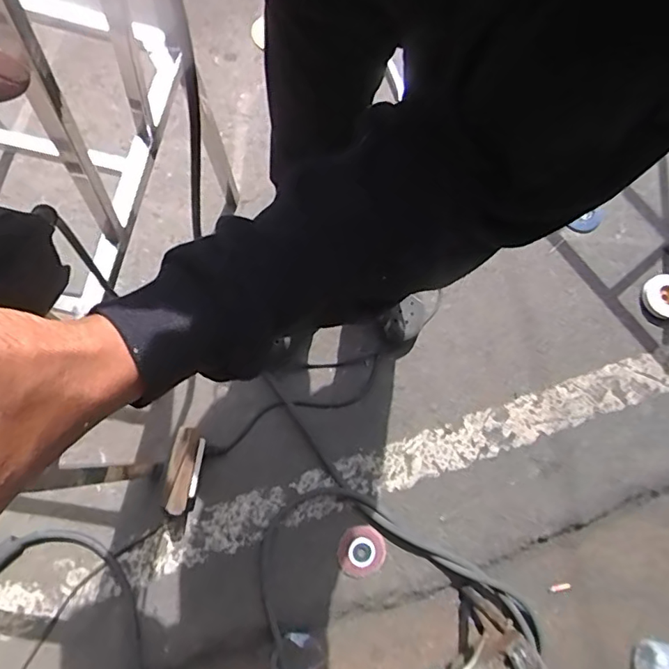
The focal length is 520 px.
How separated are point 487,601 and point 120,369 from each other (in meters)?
0.928

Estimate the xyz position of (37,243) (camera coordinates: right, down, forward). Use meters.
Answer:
(-0.139, -0.042, 0.244)

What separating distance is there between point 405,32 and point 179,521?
0.873 meters

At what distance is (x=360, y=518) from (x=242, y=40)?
1094mm

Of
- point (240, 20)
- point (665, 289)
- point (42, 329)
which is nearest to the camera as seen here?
point (42, 329)

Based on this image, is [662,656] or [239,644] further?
[239,644]

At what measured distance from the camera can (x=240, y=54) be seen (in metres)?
1.211

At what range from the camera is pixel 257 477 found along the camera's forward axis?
1002 millimetres

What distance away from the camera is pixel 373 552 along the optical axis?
967mm

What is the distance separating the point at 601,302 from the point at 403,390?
0.471m

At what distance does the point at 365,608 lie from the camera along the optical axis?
97.2 centimetres

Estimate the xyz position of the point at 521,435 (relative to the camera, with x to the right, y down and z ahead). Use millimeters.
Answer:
(367, 199, 1025)

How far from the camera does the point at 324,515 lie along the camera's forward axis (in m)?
0.991

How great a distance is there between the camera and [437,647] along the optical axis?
965mm

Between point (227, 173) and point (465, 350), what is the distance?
638 millimetres

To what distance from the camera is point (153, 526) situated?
3.152 ft

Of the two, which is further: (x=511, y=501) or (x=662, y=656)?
(x=511, y=501)

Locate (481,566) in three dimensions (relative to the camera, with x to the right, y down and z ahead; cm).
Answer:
(28.9, 45.8, 102.9)

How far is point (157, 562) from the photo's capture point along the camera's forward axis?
3.114ft

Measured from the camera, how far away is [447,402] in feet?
3.469

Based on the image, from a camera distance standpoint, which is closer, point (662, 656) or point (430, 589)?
point (662, 656)

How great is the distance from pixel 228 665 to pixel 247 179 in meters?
0.963

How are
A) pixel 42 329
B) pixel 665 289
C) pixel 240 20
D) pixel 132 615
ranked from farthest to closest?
pixel 240 20 → pixel 665 289 → pixel 132 615 → pixel 42 329
